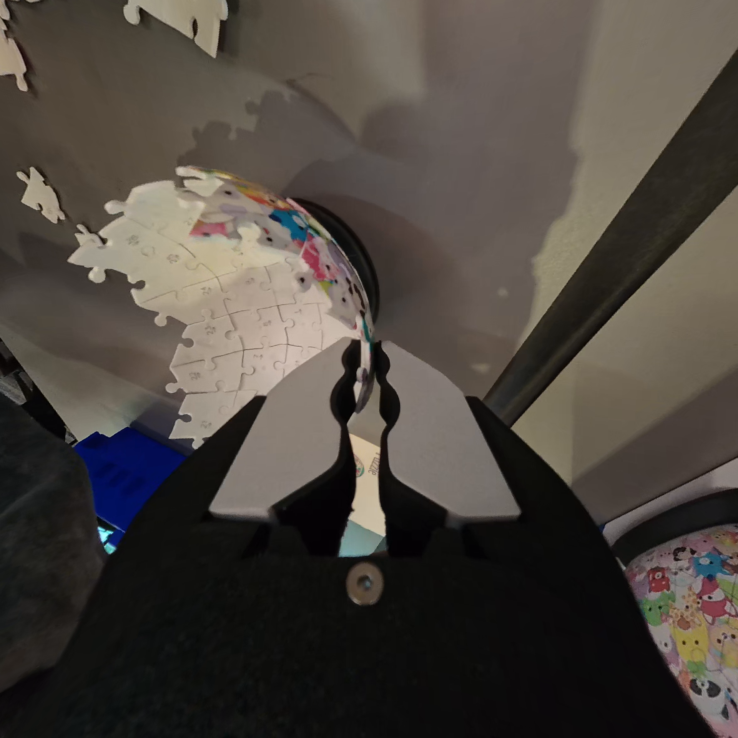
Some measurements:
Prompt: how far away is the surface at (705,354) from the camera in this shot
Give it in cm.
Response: about 12.7 cm

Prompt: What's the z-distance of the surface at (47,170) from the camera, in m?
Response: about 0.205 m

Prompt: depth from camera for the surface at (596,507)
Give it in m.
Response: about 0.199 m

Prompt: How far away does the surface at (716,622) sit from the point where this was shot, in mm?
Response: about 126 mm

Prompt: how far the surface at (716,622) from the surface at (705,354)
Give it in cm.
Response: about 10.9 cm

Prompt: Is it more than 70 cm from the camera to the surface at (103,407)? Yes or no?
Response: no

